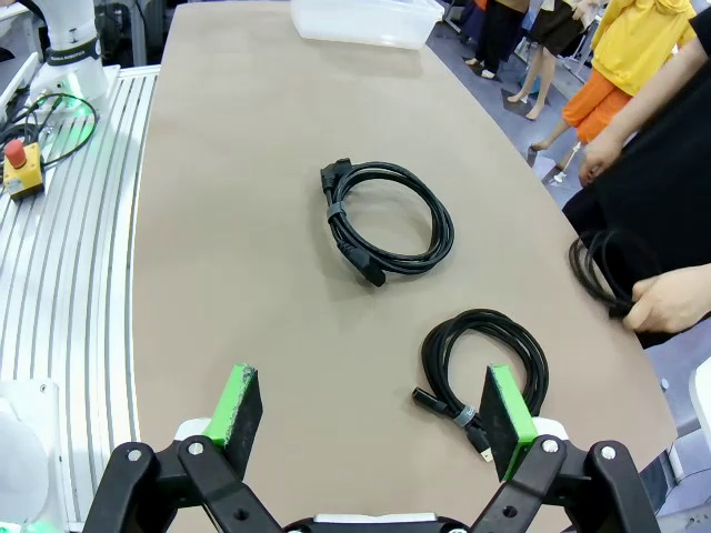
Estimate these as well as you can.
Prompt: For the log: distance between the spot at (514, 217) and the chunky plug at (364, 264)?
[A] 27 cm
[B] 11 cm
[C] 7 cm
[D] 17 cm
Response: [A] 27 cm

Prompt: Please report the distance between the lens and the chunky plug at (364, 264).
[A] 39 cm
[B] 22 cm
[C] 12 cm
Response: [A] 39 cm

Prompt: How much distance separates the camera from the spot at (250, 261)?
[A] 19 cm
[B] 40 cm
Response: [B] 40 cm

